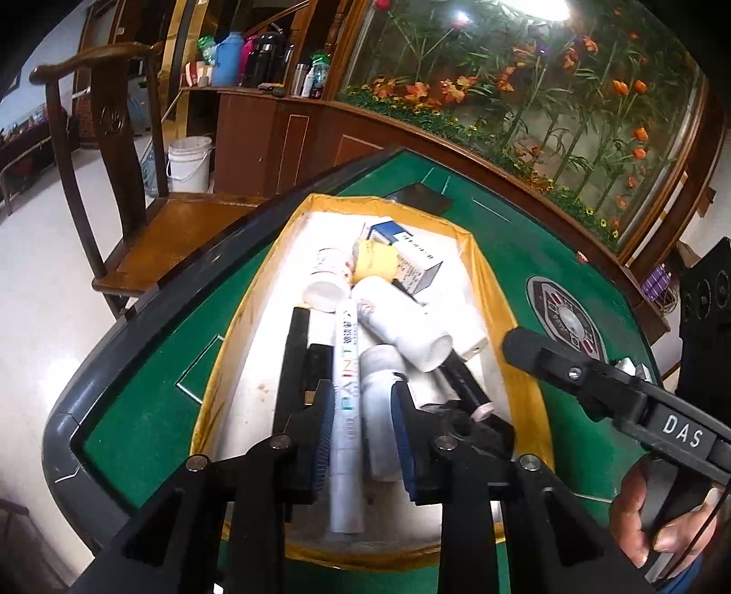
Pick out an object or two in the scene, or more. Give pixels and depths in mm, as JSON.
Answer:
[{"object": "wooden chair", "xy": [137, 214], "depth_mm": 511}, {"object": "white bottle", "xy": [382, 402], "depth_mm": 142}, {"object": "yellow-rimmed white tray", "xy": [484, 293], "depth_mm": 241}, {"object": "white paint marker", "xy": [346, 411], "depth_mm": 134}]

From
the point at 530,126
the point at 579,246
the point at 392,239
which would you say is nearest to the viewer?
the point at 392,239

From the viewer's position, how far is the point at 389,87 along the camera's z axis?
1.022 m

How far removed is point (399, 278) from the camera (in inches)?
9.39

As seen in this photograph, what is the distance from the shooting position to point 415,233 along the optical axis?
290 mm

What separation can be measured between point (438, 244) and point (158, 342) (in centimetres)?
28.5

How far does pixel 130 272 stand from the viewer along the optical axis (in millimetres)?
461

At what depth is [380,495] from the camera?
0.133 metres

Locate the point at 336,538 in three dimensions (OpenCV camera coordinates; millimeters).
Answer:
(-12, 113, 109)

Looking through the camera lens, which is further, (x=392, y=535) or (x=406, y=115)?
(x=406, y=115)

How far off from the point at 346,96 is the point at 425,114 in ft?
1.351

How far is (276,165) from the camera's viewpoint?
130.6 cm

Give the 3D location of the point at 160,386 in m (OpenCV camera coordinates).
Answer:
(-0.121, 0.043, 0.134)

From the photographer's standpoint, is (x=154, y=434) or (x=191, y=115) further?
(x=191, y=115)

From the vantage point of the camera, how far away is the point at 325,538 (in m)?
0.108

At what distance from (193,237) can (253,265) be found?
51.0cm

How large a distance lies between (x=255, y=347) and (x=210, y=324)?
38 mm

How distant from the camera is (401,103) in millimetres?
1051
